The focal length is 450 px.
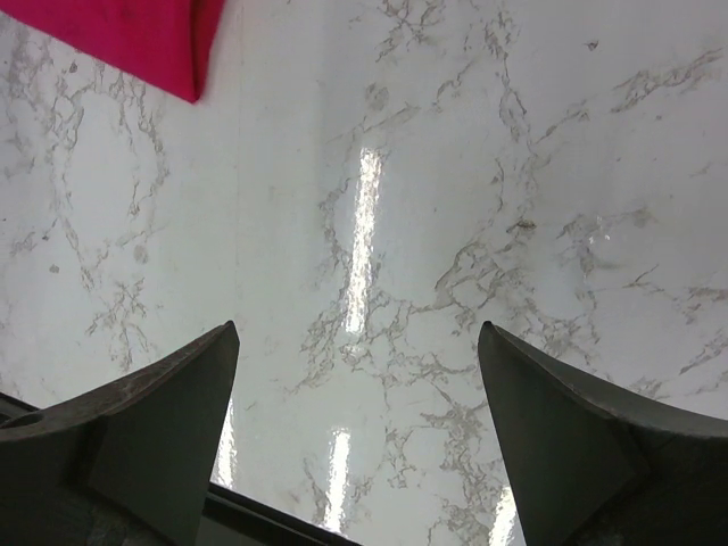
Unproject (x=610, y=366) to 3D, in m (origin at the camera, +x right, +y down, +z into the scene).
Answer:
(0.120, 0.045, 0.213)

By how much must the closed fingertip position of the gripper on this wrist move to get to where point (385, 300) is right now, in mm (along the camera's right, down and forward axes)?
(15, -6, 98)

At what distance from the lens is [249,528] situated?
0.333 m

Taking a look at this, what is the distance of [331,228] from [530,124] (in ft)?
0.370

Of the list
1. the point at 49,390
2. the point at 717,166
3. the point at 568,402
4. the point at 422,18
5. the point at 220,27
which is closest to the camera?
the point at 568,402

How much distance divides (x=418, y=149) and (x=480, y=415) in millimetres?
146

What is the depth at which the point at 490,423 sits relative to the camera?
0.793ft

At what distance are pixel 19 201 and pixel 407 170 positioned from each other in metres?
0.305

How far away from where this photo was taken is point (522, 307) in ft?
0.724

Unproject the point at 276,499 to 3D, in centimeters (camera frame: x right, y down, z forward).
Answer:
(-6.0, 16.1, 31.5)

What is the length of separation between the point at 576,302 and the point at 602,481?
0.501ft

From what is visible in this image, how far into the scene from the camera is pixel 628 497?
6.6 cm

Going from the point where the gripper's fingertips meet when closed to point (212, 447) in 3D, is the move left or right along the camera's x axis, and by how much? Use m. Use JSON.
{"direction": "left", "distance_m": 0.040}

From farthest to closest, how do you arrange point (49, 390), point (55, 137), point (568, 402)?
point (49, 390), point (55, 137), point (568, 402)

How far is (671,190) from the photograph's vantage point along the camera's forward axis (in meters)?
0.186

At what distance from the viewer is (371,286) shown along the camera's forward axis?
247mm

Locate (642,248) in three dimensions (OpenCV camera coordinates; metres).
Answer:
(0.124, -0.011, 0.196)

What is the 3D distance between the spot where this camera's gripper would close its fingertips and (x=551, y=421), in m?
0.071

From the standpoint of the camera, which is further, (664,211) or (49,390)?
(49,390)

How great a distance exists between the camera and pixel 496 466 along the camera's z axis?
247mm

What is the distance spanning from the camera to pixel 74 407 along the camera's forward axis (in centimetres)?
8.2

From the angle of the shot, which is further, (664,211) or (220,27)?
(220,27)

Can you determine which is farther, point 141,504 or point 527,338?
point 527,338

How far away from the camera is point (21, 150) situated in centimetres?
32.2

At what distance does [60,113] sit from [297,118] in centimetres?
18.2

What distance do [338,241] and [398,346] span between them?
6.8 cm

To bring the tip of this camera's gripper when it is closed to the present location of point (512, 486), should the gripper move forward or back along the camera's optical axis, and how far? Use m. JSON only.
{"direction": "back", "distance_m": 0.030}
